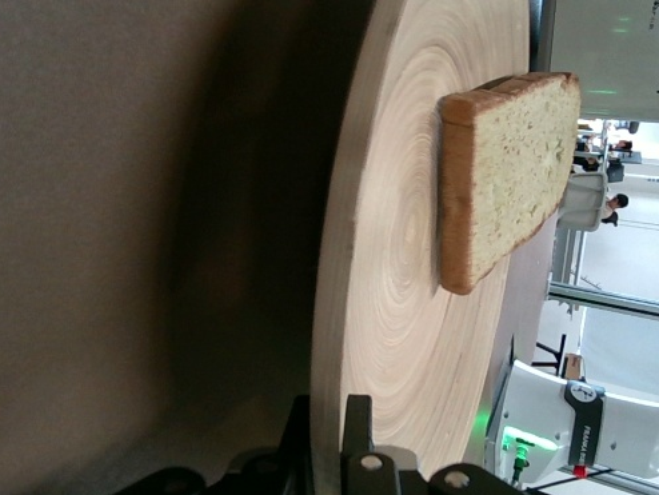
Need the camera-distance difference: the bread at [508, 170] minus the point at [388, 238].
4.8 cm
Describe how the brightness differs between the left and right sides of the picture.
The left side is dim and shadowy, while the right side is much brighter.
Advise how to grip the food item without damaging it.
Grip it gently by its crusts with light force so that the soft crumb isn't squashed.
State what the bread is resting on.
The bread is resting on a round, pale wooden surface with visible grain rings.
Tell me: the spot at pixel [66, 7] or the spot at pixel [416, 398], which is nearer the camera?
The spot at pixel [66, 7]
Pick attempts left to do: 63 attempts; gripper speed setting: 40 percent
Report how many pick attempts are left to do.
There are 63 attempts left to do.
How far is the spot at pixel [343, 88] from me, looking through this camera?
20.1 cm
